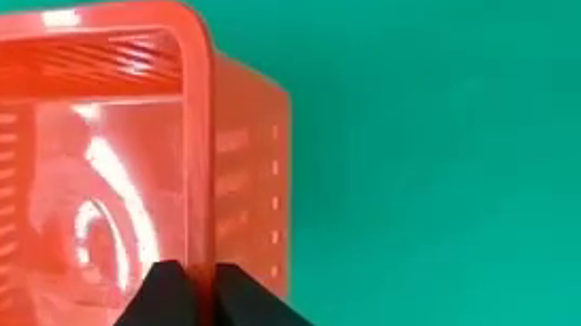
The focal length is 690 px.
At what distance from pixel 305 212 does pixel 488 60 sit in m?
0.081

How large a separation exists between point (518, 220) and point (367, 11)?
0.293 feet

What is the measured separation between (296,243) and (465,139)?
0.231 ft

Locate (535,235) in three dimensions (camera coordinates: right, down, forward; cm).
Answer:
(8.2, 2.5, 25.8)

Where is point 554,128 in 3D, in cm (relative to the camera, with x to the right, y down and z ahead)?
(8.5, -1.1, 25.2)

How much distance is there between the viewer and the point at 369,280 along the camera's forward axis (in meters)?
0.268

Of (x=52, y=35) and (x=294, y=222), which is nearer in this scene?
(x=52, y=35)

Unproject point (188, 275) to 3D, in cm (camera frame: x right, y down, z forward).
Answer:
(-1.5, 1.6, 9.7)

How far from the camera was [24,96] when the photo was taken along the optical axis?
19.5cm

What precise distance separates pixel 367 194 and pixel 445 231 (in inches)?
1.18

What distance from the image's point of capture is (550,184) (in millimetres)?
255

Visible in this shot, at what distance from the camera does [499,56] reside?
9.83 inches

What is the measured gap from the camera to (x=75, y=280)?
0.656 ft

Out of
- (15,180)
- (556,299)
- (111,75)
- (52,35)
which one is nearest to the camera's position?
(52,35)

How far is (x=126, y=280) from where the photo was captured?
193mm

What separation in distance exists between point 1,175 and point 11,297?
39 millimetres

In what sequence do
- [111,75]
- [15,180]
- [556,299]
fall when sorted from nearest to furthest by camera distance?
1. [111,75]
2. [15,180]
3. [556,299]

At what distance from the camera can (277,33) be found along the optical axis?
256mm

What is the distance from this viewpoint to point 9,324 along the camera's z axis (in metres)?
0.203

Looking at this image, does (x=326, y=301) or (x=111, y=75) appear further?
(x=326, y=301)

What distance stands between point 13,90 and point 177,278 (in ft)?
0.393

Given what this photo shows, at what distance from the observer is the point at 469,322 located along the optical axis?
26.6 centimetres
